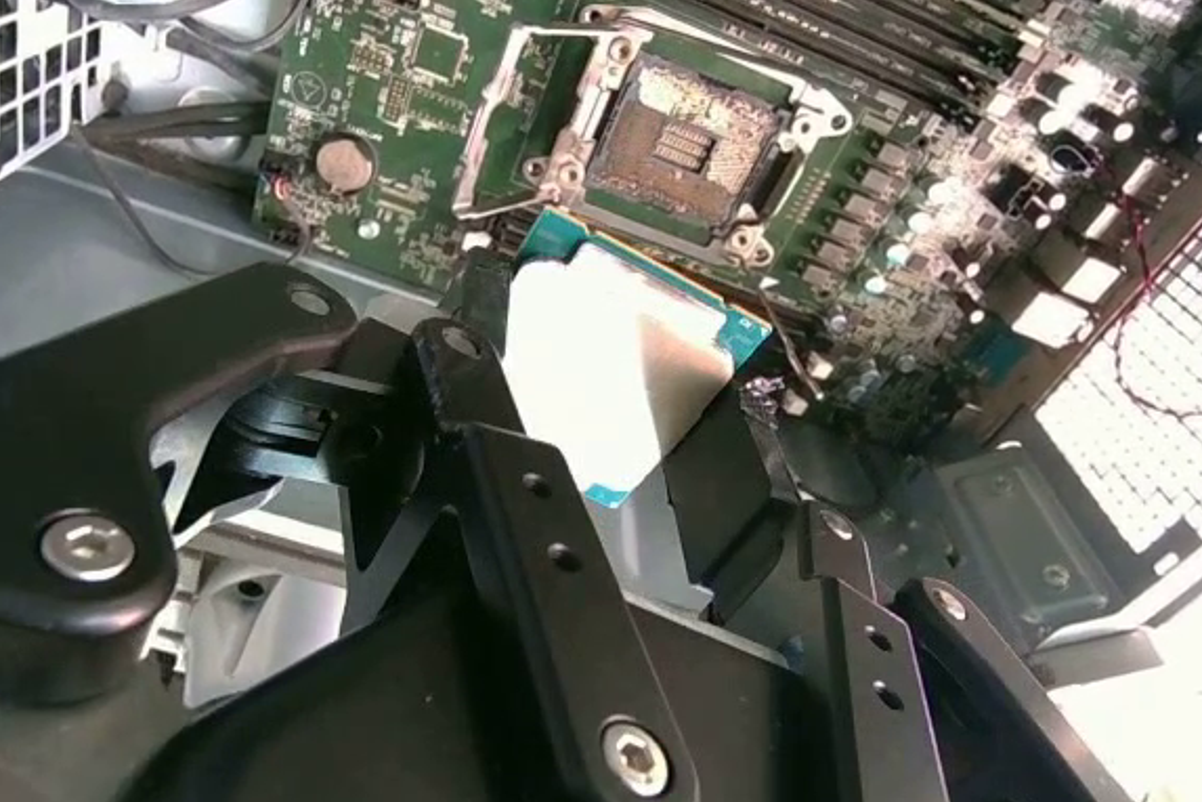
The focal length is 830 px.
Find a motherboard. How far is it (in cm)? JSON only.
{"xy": [909, 124], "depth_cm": 29.2}
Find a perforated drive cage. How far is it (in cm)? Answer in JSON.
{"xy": [1150, 465], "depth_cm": 26.8}
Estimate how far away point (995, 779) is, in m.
0.094
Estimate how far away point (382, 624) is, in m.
0.073
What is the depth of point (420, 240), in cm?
32.6
